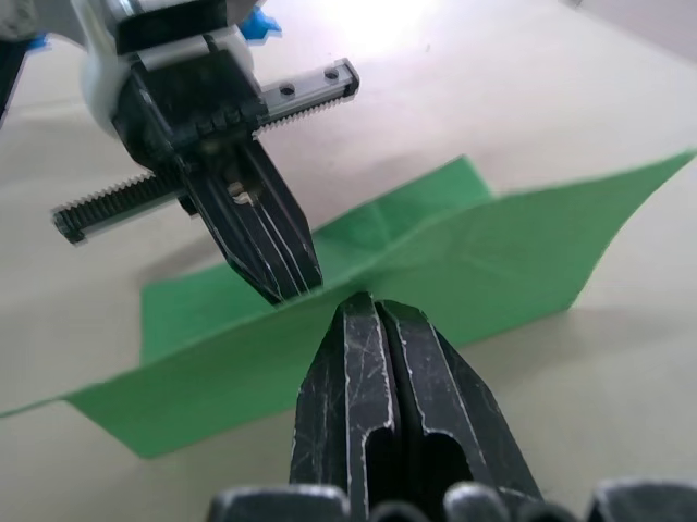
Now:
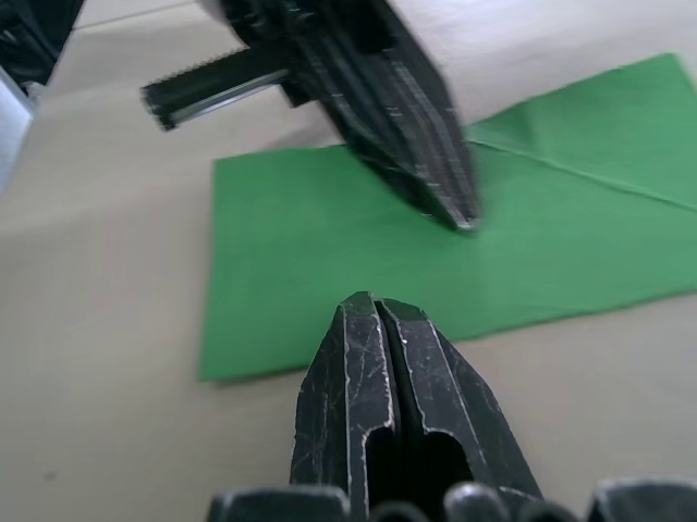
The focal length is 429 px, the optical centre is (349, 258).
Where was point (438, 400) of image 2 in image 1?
on the gripper
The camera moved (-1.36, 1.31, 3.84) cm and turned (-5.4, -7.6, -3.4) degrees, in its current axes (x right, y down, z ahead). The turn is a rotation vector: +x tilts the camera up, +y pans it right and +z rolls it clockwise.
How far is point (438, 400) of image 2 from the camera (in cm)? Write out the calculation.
Match in image 1: it moves with the camera, so can't triangulate
Depth by eye ~ 6.2 cm
